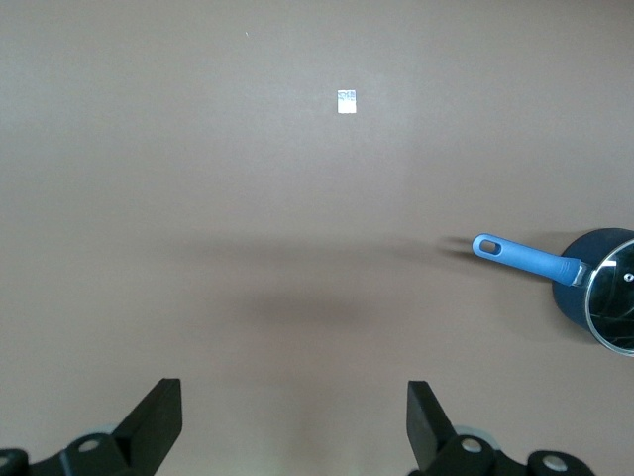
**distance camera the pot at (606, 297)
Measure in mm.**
around 560 millimetres

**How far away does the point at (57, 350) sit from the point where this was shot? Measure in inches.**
around 23.5 inches

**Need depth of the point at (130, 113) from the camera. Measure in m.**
around 0.528 metres

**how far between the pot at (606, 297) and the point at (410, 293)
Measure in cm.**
around 28.5 centimetres

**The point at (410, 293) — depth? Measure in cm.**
around 58.3 centimetres

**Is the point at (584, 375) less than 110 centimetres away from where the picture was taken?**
yes

